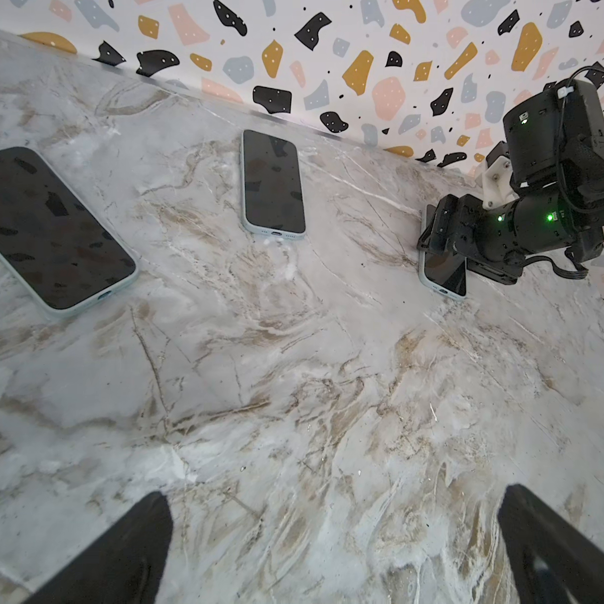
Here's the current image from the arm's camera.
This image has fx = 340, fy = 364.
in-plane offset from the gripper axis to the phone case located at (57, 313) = left by 20.6 cm / down by 2.3 cm
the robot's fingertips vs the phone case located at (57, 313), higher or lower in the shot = lower
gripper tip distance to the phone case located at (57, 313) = 26.9 cm
